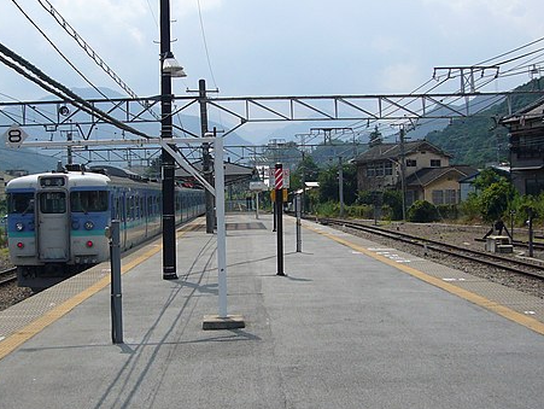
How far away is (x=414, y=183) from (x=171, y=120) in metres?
49.9

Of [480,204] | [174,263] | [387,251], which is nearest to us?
[174,263]

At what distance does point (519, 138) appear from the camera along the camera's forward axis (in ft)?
154

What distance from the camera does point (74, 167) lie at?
778 inches

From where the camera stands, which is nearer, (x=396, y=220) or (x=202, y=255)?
(x=202, y=255)

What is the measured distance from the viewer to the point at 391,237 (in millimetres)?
29661

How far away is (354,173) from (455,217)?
27520 millimetres

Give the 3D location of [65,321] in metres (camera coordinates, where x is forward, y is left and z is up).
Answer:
(9.42, 2.63, -1.49)

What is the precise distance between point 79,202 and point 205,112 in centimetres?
953

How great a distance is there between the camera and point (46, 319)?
965cm

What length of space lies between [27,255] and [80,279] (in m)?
3.30

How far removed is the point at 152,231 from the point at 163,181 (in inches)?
499

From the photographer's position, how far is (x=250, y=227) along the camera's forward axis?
34333 millimetres

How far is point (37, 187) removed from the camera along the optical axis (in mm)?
16566

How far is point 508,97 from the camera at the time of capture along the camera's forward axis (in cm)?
2451

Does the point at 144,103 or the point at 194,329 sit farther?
the point at 144,103

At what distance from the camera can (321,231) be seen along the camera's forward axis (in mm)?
31203

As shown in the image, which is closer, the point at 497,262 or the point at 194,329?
the point at 194,329

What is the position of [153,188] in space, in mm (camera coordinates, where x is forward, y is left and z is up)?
(26058, 4109, 544)

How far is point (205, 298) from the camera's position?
37.3 feet

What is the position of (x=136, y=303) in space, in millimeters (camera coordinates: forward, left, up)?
(10895, 1972, -1444)

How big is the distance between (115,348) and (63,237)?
935 centimetres

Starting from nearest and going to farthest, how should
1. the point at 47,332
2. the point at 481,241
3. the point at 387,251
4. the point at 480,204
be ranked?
the point at 47,332, the point at 387,251, the point at 481,241, the point at 480,204
